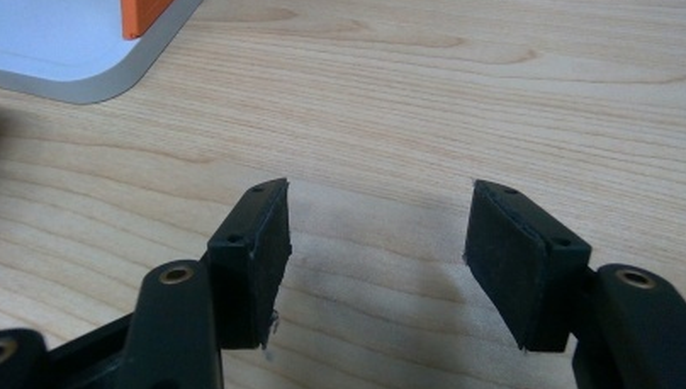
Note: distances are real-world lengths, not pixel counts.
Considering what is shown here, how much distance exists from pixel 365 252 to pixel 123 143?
4.09 inches

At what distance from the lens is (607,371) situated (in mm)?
62

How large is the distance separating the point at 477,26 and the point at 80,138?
184 mm

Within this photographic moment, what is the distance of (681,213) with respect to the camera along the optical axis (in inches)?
5.01

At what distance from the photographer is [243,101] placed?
155mm

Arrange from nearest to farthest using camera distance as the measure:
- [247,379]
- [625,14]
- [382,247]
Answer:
[247,379] < [382,247] < [625,14]

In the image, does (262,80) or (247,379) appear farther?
(262,80)

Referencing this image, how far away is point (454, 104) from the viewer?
154mm

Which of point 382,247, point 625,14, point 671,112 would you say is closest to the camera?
point 382,247

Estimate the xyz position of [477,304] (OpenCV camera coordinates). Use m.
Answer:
(0.041, 0.033, 0.112)

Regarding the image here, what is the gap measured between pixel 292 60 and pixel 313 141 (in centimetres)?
4.9

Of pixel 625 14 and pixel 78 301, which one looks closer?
pixel 78 301

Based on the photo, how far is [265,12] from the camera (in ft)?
0.61

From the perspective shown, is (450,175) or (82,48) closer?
(450,175)

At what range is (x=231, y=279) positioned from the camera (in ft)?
0.22

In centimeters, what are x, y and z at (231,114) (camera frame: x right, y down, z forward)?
(-4.6, -3.3, 15.1)

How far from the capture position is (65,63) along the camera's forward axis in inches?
5.97

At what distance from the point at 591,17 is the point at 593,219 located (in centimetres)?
11.9

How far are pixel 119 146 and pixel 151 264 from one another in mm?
54

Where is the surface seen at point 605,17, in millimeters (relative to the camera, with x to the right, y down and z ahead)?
(131, -89, 183)

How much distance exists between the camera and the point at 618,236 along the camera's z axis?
12.3 cm

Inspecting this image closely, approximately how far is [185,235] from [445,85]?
0.395 ft

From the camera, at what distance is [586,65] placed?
166 mm
